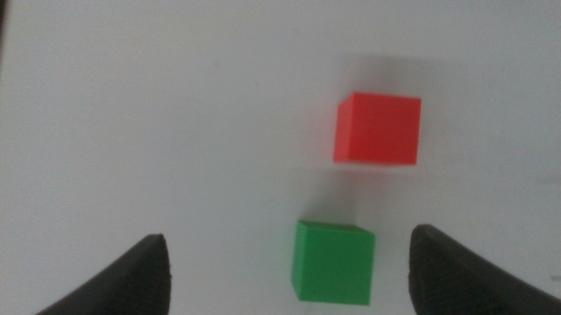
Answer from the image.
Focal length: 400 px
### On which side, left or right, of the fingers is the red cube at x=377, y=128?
right

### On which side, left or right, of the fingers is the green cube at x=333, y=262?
right

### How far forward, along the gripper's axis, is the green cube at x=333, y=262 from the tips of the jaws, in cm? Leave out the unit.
12.7

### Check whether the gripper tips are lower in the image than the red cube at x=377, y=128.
yes

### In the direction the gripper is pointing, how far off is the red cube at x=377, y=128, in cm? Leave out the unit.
17.0

